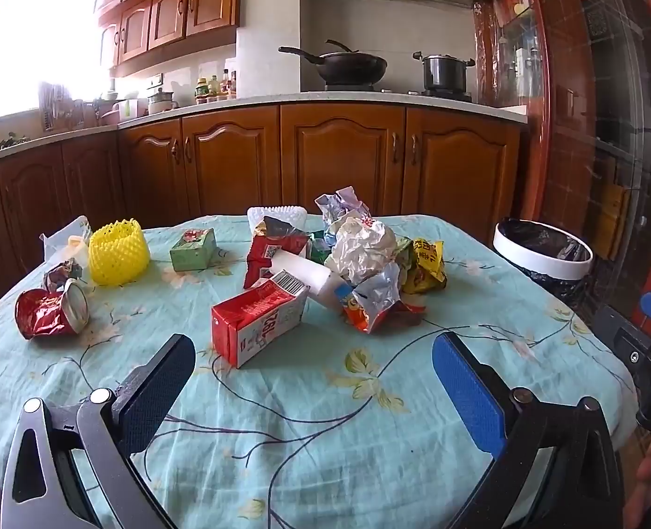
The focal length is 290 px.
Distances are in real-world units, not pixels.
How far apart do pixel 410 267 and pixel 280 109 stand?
0.88m

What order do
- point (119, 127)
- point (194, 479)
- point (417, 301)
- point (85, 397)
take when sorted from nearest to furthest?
point (194, 479)
point (85, 397)
point (417, 301)
point (119, 127)

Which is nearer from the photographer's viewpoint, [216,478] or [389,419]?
[216,478]

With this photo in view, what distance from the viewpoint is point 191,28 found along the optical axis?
1012 mm

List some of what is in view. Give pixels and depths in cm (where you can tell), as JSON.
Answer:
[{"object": "light blue floral cloth", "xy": [306, 421], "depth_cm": 17.0}, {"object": "yellow foam net", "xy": [118, 252]}, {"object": "yellow wrapper", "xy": [426, 266], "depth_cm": 29.9}, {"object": "crushed red can", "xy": [50, 313]}, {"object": "green box", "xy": [192, 250], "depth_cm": 34.8}]

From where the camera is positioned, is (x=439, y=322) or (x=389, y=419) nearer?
(x=389, y=419)

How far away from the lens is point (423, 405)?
0.594 feet

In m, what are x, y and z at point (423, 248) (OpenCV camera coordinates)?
(0.111, -0.017, 0.314)

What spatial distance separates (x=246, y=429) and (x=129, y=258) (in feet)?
0.92

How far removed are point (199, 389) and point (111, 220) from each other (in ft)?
4.66

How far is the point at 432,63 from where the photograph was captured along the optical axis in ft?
3.11

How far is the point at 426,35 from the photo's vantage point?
3.636 ft

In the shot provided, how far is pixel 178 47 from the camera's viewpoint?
1.16 m

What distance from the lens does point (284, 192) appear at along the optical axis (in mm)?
1083

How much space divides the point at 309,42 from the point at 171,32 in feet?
2.59

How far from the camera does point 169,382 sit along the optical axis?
84mm

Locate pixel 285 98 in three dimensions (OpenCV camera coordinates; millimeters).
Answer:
(-139, -593, 904)

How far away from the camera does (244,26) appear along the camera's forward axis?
102.7 centimetres
